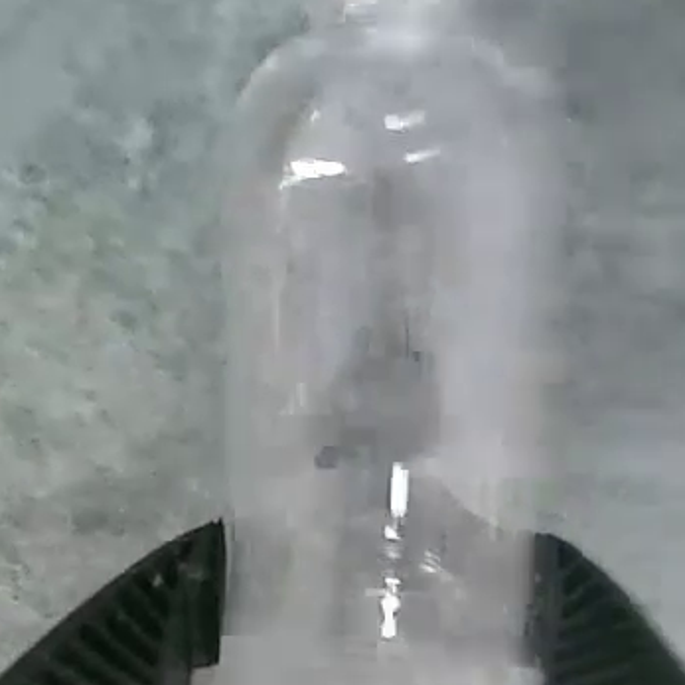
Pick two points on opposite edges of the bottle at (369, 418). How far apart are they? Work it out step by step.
Physical span ≈ 4.6 cm
Endpoints: (228, 408), (537, 432)
Span in the image = √((537 - 228)² + (432 - 408)²) = 310 px
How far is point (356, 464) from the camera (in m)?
0.128
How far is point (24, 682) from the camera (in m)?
0.095
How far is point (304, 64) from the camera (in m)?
0.117
